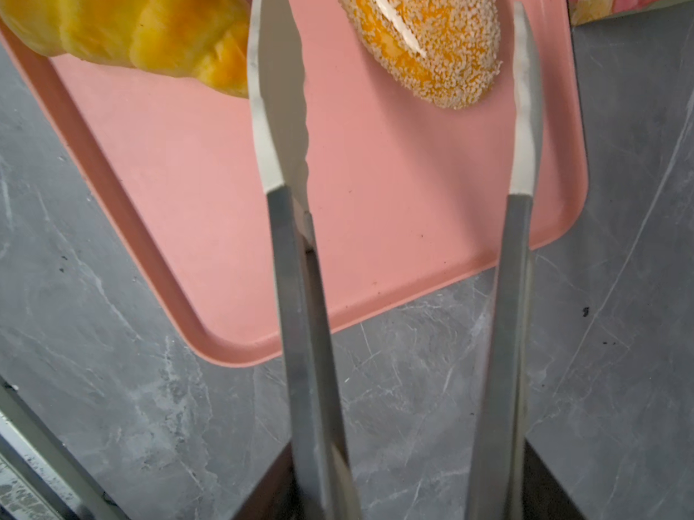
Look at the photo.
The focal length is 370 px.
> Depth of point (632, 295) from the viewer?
0.265 meters
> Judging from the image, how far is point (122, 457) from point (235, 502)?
0.084 meters
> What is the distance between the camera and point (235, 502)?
0.307 meters
